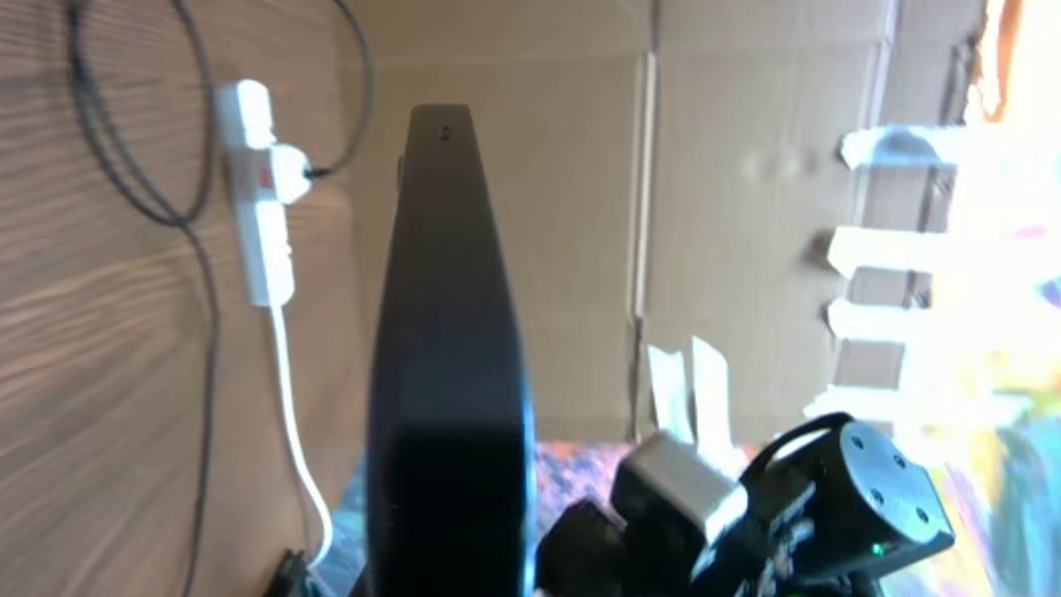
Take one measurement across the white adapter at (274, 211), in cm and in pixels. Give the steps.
True span: about 20.9 cm
Endpoints: (253, 81), (289, 301)
Span in pixels = sqrt((289 - 253)^2 + (301 - 81)^2) = 223 px
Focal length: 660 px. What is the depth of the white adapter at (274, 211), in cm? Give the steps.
Distance from the camera = focal length * true span / span in pixels = 660 * 20.9 / 223 = 61.9 cm
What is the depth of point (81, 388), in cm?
39.5
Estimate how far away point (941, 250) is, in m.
0.942
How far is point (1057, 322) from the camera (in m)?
0.972
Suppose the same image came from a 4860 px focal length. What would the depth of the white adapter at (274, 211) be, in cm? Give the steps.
Distance from the camera = focal length * true span / span in pixels = 4860 * 20.9 / 223 = 455.5 cm
